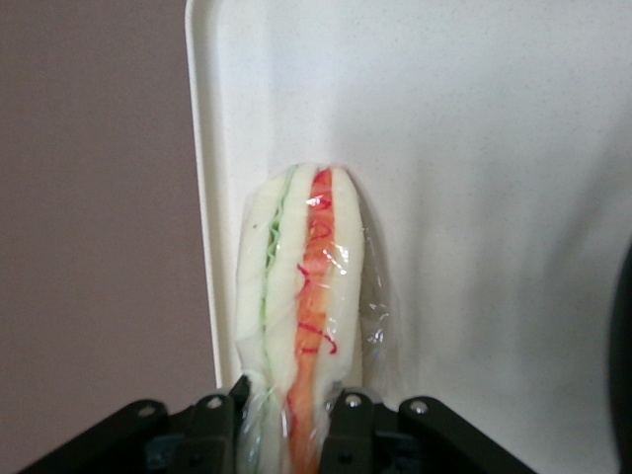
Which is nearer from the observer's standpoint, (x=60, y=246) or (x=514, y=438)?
(x=514, y=438)

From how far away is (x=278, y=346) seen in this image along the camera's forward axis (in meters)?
0.13

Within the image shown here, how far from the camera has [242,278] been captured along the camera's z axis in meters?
0.15

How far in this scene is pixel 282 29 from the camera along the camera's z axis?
0.558 feet

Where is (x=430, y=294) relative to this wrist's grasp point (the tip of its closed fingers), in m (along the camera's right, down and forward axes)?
(0.063, -0.026, 0.029)

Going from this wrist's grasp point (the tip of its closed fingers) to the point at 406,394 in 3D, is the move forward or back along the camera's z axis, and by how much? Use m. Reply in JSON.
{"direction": "forward", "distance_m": 0.044}

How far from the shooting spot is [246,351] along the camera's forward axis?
0.442 ft

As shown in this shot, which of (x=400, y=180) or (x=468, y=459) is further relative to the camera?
(x=400, y=180)

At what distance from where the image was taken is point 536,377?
18.2 cm

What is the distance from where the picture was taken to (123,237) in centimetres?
21.6

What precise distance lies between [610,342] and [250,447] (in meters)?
0.16

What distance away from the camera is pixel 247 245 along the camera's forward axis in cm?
15.6

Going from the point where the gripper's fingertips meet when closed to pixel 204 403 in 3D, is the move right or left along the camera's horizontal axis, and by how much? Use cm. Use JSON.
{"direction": "left", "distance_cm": 2.3}

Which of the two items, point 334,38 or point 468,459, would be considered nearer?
point 468,459

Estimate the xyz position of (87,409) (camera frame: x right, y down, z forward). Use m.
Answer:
(-0.157, 0.116, 0.254)

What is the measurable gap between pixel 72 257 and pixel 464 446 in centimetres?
23.3

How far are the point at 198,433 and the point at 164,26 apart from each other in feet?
0.60

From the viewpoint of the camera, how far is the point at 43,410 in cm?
26.4

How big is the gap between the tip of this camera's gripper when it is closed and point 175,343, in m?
0.10

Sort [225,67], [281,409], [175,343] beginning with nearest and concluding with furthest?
[281,409], [225,67], [175,343]

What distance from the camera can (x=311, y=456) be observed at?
4.48 inches

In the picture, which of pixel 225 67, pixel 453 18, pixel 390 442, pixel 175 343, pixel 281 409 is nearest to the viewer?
pixel 390 442

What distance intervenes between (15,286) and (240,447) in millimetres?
218

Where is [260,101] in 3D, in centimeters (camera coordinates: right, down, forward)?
(-2.8, -6.5, 18.0)

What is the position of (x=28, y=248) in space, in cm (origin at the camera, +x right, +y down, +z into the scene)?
(-18.1, 0.7, 23.4)

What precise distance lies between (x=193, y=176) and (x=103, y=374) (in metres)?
0.15

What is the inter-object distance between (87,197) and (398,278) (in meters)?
0.18
